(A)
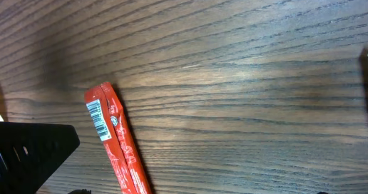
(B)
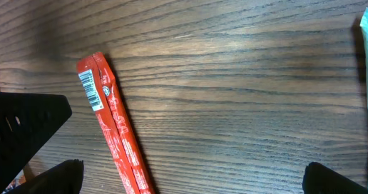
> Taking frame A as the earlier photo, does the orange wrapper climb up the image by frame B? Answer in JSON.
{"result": "yes"}
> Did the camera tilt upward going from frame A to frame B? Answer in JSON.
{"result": "no"}
